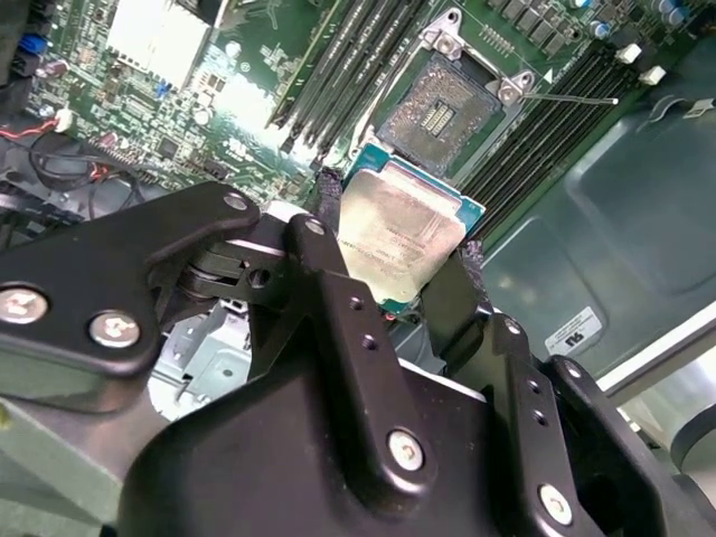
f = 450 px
Pixel (660, 189) has a depth from the camera of 8.7 inches.
As the crow flies, the cpu at pixel (405, 223) to pixel (170, 283) is 3.0 inches.
Looking through the camera, pixel (299, 281) is about 3.8 inches away.
The estimated depth of the cpu at pixel (405, 223) from the camera is 5.6 inches.
The z-distance from the camera to pixel (170, 283) is 3.5 inches.
Subtracting the depth of pixel (322, 365) from that of pixel (595, 86) gives 7.0 inches.
Checking pixel (624, 258) against pixel (507, 467), the farther from the camera turns out to be pixel (624, 258).
